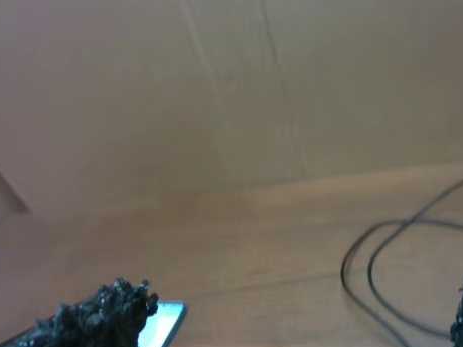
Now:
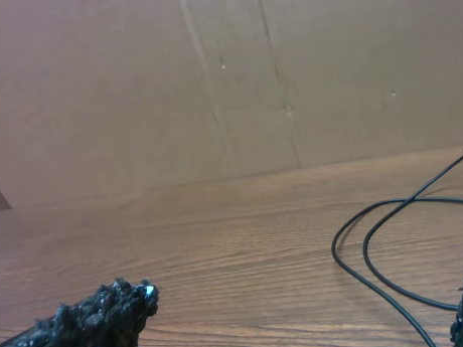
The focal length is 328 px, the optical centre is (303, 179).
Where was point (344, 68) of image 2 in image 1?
[348, 90]
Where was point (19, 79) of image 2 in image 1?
[30, 94]
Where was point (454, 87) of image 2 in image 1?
[452, 108]
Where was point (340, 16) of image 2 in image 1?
[345, 42]
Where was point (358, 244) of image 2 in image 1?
[364, 268]
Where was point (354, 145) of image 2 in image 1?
[357, 159]
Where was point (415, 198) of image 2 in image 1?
[414, 220]
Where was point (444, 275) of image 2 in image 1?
[440, 302]
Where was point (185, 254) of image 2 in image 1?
[206, 272]
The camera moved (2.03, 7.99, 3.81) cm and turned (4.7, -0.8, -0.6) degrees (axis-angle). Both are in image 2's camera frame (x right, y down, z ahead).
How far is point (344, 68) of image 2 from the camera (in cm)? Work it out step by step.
In image 1: (348, 90)
Lens distortion: small
With the camera's turn undone = (348, 90) rotated by (-4.7, 0.8, 0.6) degrees = (353, 119)
Disparity in y = 119 - 68 = 51 px
Pixels from centre = 119 - 179 = -60 px
Depth = (focal length * move down - pixels from centre * move ahead) / disparity = (328 * 7.99 - (-60) * 3.81) / 51 = (2620.72 - (-228.6)) / 51 = 2849.32 / 51 = 55.9 cm
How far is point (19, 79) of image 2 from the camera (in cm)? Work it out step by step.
In image 1: (30, 94)
Lens distortion: small
With the camera's turn undone = (30, 94) rotated by (-4.7, 0.8, 0.6) degrees = (43, 120)
Disparity in y = 120 - 79 = 41 px
Pixels from centre = 120 - 179 = -59 px
Depth = (focal length * move down - pixels from centre * move ahead) / disparity = (328 * 7.99 - (-59) * 3.81) / 41 = (2620.72 - (-224.79)) / 41 = 2845.51 / 41 = 69.4 cm
